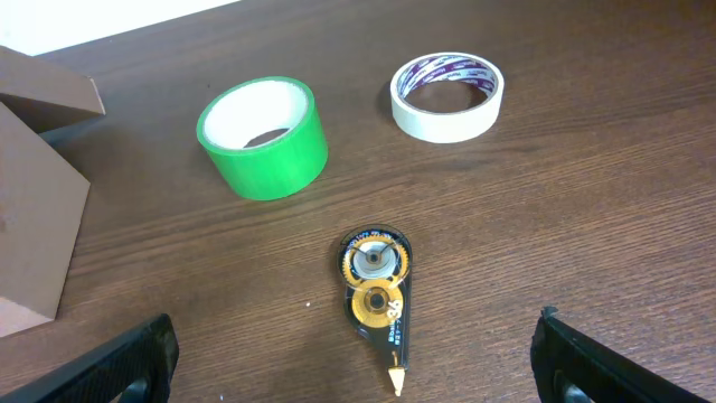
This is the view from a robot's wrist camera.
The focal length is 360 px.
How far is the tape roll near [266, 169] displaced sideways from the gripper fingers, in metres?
left 0.063 m
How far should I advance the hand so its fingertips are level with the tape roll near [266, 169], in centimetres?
16.8 cm
